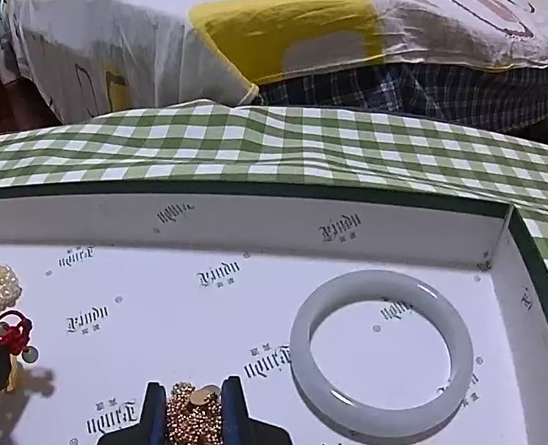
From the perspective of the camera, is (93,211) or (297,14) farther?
(297,14)

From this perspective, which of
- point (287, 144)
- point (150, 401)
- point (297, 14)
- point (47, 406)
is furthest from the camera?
point (297, 14)

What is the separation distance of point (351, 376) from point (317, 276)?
0.049 meters

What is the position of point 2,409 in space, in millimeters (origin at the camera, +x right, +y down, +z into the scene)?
(-100, 68, 123)

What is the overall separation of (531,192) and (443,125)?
3.93 inches

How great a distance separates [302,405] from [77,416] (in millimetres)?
78

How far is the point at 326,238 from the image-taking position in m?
0.183

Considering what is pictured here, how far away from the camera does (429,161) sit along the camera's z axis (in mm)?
298

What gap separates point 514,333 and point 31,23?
4.374 feet

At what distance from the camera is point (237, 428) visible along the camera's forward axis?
8.9 cm

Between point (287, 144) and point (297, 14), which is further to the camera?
point (297, 14)

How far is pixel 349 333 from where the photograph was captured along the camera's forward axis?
0.154 m

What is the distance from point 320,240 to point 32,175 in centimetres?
18.8

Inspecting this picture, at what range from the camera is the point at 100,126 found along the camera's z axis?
31.2cm

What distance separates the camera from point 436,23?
0.495 metres

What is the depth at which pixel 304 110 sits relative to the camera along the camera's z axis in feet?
1.138

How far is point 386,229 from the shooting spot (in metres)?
0.177

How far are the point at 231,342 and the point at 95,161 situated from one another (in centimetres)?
17.4

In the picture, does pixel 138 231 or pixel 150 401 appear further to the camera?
pixel 138 231

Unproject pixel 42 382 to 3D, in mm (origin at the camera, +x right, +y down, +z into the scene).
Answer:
(-86, 59, 134)

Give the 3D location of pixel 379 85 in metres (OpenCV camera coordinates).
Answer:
(0.125, -0.158, 0.462)

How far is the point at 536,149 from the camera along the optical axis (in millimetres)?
332

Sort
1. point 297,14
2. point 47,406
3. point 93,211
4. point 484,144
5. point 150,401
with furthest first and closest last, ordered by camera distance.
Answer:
point 297,14 > point 484,144 > point 93,211 > point 47,406 > point 150,401
